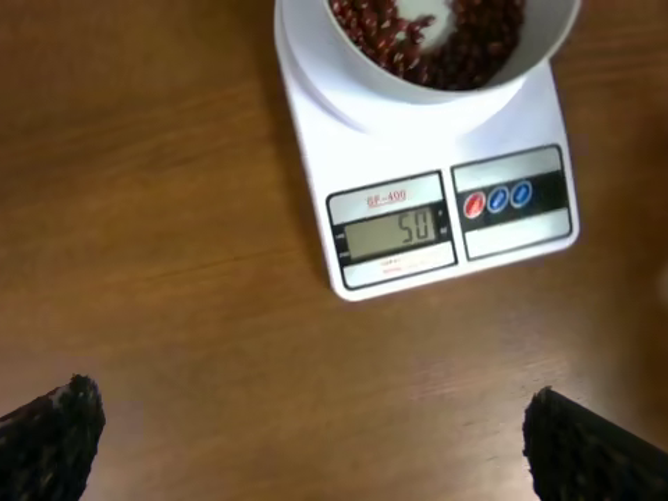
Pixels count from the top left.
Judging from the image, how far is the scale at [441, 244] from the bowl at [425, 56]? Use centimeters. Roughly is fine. Close to 10 cm.
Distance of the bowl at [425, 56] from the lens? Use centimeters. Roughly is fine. The depth is 23 cm.
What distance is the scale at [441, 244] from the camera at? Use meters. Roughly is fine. About 0.26 m from the camera.
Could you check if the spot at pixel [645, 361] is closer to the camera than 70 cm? yep
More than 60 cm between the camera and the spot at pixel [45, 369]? nope
